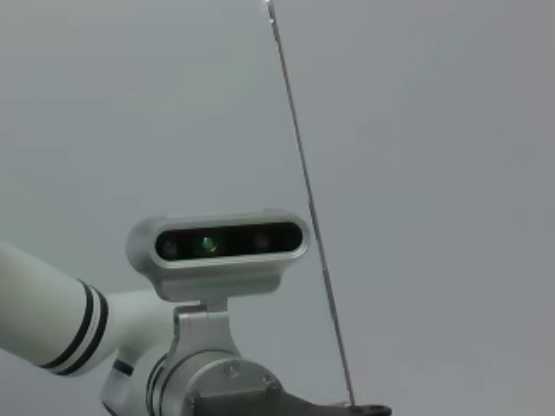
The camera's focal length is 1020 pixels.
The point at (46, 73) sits eighty-five centimetres from the camera.
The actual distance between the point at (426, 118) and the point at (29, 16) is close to thirty-four centimetres.
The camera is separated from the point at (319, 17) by eighty-seven centimetres.
